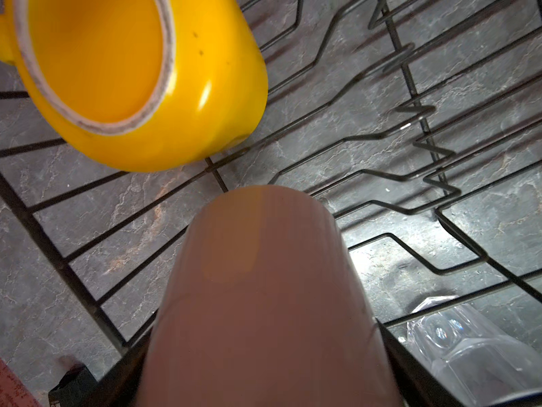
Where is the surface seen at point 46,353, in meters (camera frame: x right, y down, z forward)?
(-0.282, 0.177, 0.278)

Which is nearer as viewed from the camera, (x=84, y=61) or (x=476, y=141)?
(x=84, y=61)

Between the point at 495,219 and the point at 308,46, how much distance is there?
7.99 inches

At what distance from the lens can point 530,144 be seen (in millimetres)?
179

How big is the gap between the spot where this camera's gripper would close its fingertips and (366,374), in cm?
4.7

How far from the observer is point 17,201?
0.324ft

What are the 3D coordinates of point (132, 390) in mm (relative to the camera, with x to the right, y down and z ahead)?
(-41, 52, 67)

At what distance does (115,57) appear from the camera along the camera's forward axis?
0.067m

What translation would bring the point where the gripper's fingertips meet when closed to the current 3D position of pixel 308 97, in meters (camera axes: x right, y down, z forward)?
(0.032, -0.127, 0.083)

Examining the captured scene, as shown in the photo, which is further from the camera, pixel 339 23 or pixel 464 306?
pixel 464 306

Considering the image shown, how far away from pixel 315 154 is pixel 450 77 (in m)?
0.101

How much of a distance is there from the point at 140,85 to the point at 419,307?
10.63 inches

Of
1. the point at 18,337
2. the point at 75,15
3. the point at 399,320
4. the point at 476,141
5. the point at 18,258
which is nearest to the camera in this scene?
the point at 75,15

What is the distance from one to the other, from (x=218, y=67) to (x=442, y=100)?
0.180 meters

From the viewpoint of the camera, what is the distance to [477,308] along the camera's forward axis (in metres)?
0.219

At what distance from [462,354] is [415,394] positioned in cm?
24.4

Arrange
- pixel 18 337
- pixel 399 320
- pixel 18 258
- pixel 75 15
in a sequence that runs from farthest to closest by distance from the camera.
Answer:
1. pixel 18 337
2. pixel 18 258
3. pixel 399 320
4. pixel 75 15

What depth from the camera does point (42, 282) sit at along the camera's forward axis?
249 mm

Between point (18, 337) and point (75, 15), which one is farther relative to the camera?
point (18, 337)

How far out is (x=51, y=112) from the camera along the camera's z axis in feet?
0.242

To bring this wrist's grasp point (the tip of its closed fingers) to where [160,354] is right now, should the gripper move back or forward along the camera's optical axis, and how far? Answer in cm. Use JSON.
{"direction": "back", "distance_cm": 3.9}

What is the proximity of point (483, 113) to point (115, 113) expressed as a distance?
0.237 metres

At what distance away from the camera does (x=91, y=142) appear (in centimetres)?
7.6

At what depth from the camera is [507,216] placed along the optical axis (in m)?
0.195

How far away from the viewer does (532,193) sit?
0.621 feet

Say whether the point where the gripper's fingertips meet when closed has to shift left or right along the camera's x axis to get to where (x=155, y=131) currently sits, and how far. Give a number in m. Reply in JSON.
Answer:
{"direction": "left", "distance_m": 0.035}

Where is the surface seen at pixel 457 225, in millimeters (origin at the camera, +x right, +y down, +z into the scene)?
(159, 17, 200)
